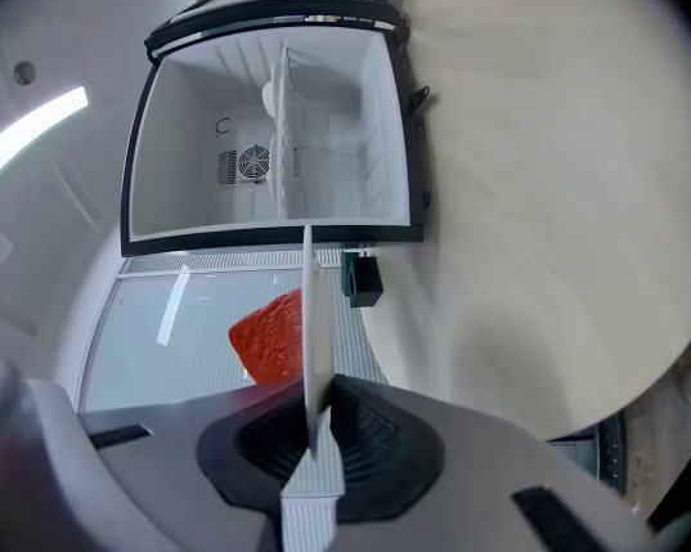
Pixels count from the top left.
**Estimate the distance from the camera to the point at (x=417, y=210). (in mm)**
approx. 259 mm

**distance camera the point at (x=238, y=286)
(in mm)**
approx. 977 mm

**Could you estimate how far the point at (x=476, y=384) is from the camera, in mm?**
approx. 202 mm

**i need the depth for the point at (x=399, y=351)
(in mm)**
approx. 446 mm

**How much distance lies between the point at (x=399, y=351) and the point at (x=238, y=286), point to point, in mm?**
approx. 902 mm

**Is the point at (x=323, y=178) nearer to the camera than the point at (x=277, y=197), or the other way round?**
the point at (x=277, y=197)

**depth of the point at (x=390, y=146)
(in mm)**
approx. 272 mm

**How far is the point at (x=417, y=210) located from the point at (x=390, y=146), in mm?**
approx. 115 mm

